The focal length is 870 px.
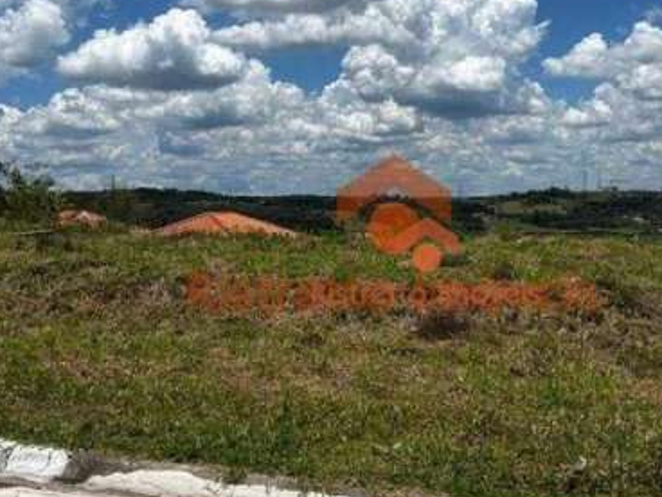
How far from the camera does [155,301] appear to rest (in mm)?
7474

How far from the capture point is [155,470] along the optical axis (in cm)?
409

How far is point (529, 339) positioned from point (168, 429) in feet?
9.81

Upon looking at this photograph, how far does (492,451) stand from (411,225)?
6.84 m

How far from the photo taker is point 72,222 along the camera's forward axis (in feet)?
38.1

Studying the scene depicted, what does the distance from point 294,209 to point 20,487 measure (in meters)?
14.2

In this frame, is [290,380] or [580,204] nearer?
[290,380]

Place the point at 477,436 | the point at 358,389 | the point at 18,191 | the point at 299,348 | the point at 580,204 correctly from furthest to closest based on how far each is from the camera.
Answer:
the point at 580,204
the point at 18,191
the point at 299,348
the point at 358,389
the point at 477,436

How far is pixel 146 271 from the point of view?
322 inches

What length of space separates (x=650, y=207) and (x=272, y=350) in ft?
117

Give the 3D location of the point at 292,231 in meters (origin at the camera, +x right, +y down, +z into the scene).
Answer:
(-0.53, -0.24, 12.23)

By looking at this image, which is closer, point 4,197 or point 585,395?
point 585,395

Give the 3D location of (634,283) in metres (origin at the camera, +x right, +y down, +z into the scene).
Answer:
(2.79, 0.32, 7.81)

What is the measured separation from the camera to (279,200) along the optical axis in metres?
22.4

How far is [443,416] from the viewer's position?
4619 millimetres

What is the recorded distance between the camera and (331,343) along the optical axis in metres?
6.45

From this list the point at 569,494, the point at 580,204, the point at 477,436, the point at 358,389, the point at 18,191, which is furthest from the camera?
the point at 580,204

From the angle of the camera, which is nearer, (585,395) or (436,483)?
(436,483)

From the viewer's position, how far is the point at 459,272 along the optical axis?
854 cm

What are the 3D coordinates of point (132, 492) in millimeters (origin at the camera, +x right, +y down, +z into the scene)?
(-895, 1104, 4023)

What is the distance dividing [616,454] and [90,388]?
2.98 meters

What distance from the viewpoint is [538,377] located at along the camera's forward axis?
5496 millimetres

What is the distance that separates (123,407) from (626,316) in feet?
13.6
